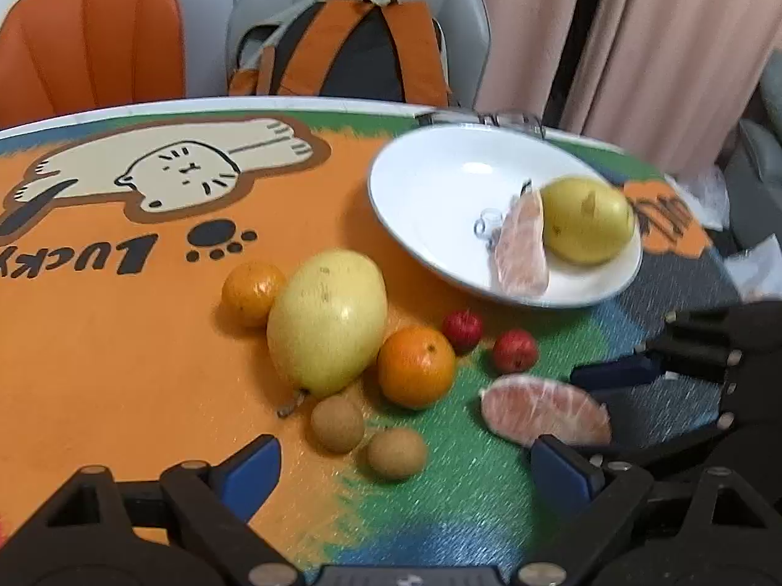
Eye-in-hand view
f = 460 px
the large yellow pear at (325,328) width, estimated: 0.073 metres
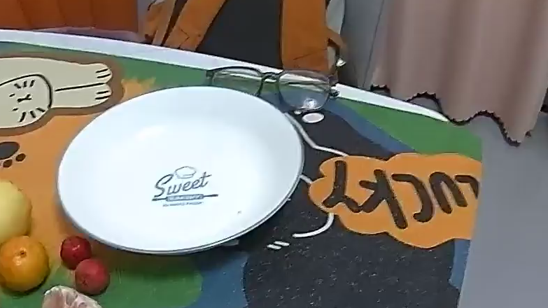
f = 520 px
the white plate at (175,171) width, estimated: 0.203 metres
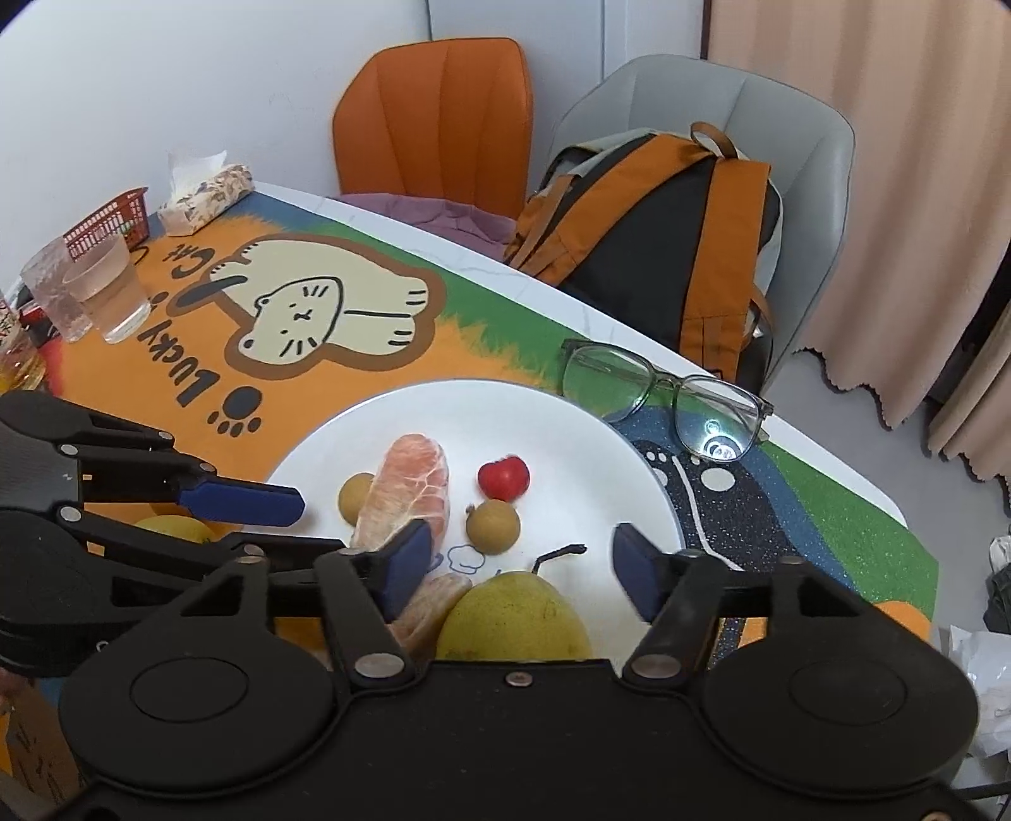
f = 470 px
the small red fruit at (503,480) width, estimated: 0.025 metres
